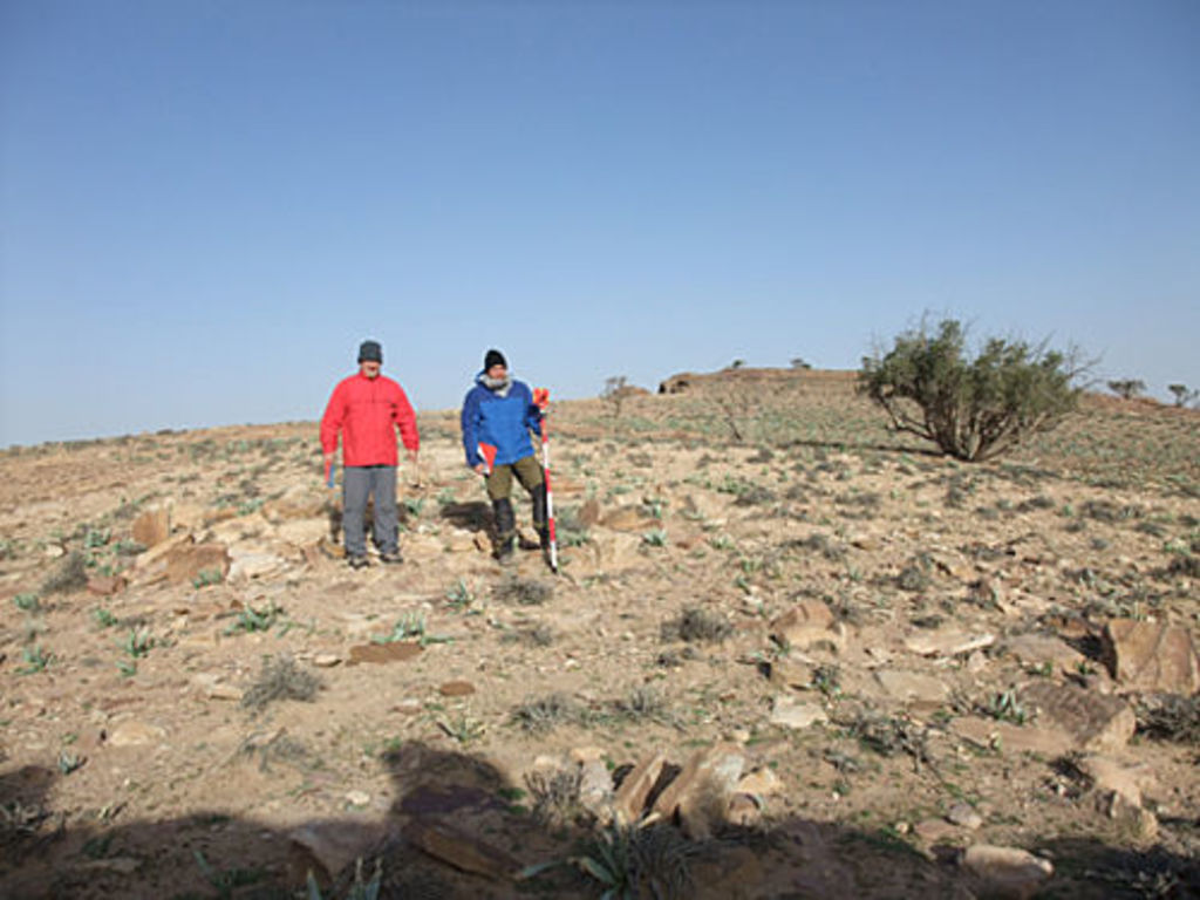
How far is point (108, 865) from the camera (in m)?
2.896
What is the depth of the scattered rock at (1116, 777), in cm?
358.0
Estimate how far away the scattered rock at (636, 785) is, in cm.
334.8
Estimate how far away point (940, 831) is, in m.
3.229
